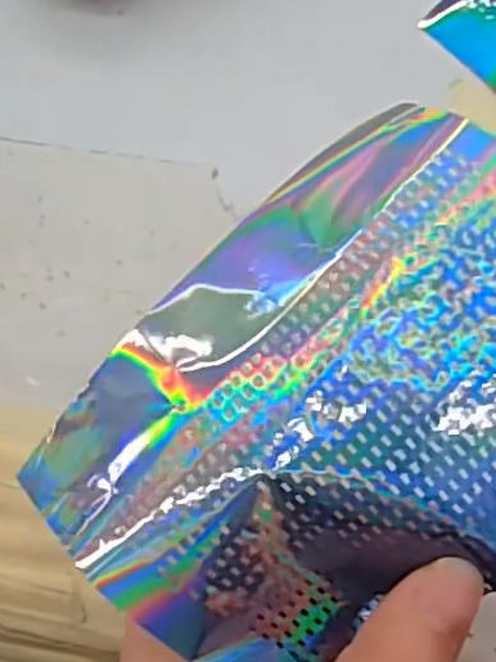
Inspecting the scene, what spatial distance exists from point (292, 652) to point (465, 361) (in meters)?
0.074

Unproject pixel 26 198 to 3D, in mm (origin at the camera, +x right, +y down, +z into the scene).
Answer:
(-71, -42, 267)

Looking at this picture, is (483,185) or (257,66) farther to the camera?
(257,66)

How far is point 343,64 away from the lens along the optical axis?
271mm

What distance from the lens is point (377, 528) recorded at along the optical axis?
0.158 meters

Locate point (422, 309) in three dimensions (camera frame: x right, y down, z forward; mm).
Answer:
(36, -4, 162)

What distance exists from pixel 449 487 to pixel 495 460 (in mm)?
11

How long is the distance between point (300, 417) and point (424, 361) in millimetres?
28

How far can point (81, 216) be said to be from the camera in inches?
10.39

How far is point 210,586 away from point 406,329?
0.220ft

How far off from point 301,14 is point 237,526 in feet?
0.618

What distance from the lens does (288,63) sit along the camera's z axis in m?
0.273

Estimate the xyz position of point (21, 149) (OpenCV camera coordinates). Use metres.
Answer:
(-0.074, -0.058, 0.273)

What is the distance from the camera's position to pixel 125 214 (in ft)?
0.863

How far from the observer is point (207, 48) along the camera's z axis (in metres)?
0.275

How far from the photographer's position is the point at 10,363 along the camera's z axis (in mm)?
253

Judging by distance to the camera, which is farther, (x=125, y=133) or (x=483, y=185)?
(x=125, y=133)

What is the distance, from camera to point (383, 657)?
0.490ft

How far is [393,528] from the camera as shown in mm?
158

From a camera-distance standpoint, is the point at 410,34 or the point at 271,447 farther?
the point at 410,34
